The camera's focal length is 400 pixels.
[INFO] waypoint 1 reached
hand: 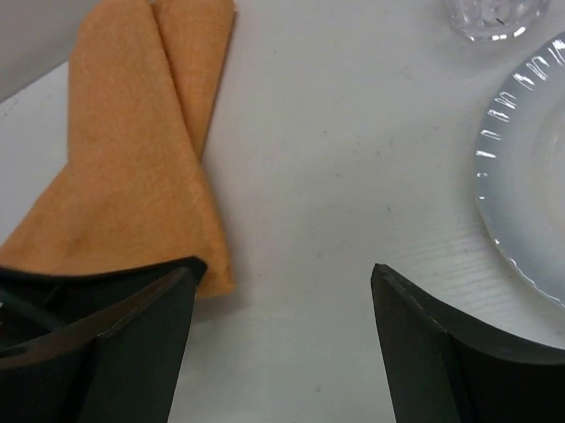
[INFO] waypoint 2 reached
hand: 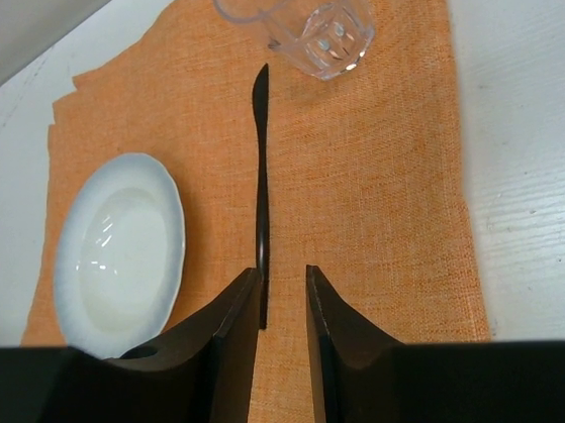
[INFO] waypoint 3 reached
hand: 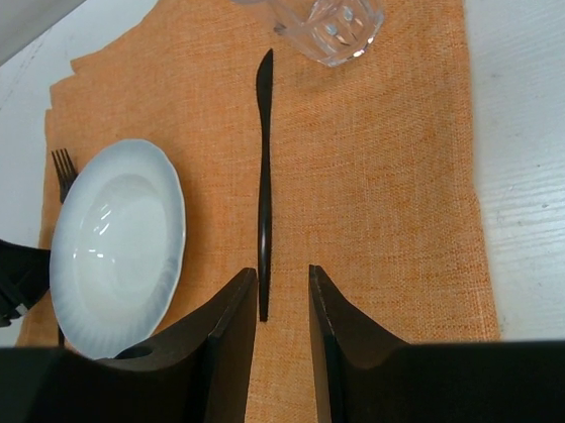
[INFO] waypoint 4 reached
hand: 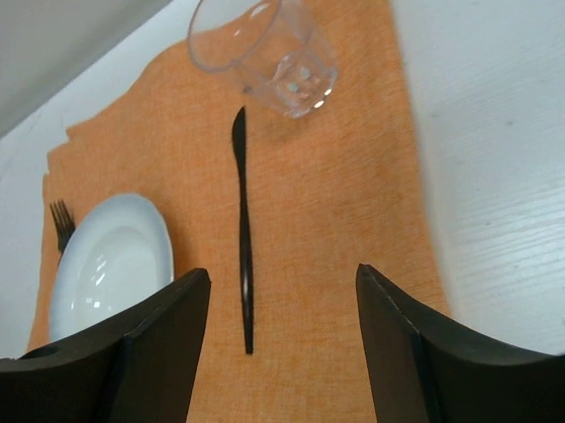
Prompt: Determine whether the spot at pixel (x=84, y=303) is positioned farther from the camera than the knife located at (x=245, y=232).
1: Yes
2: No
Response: 1

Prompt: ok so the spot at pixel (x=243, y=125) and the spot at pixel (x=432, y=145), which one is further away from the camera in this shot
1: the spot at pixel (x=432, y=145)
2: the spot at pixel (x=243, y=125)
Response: 2

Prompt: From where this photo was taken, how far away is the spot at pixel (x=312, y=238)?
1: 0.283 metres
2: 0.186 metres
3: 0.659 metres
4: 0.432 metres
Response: 1

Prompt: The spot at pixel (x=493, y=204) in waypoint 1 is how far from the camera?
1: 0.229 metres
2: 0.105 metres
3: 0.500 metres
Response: 1

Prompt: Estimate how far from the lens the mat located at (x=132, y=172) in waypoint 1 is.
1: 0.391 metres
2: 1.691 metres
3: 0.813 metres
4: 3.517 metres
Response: 1

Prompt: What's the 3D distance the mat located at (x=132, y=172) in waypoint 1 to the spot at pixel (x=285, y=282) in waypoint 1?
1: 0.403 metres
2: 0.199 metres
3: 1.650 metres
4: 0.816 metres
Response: 2

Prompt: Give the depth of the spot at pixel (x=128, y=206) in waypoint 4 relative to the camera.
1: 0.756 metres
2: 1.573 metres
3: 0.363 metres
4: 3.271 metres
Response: 3

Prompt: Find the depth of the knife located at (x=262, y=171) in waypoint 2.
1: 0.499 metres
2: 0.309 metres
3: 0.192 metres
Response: 2

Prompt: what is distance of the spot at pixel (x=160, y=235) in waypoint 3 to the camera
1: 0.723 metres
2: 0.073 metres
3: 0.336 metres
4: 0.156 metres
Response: 3

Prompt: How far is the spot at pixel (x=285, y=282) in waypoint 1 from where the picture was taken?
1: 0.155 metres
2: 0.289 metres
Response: 2

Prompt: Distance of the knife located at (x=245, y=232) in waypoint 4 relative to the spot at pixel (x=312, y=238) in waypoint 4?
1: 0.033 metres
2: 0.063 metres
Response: 2

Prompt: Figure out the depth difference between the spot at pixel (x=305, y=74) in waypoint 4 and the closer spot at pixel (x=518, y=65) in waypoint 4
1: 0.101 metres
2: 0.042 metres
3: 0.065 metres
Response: 2

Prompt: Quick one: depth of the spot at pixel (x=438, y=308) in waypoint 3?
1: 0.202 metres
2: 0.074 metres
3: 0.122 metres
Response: 1

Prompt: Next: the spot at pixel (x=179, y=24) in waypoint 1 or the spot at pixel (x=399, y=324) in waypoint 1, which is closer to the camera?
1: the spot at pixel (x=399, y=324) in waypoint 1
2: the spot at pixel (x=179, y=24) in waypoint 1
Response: 1

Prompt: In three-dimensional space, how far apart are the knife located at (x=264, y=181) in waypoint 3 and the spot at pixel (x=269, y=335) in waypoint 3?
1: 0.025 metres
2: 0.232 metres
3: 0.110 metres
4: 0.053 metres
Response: 3

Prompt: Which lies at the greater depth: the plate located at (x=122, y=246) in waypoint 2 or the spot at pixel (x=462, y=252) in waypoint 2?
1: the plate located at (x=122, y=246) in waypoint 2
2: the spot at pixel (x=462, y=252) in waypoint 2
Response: 1

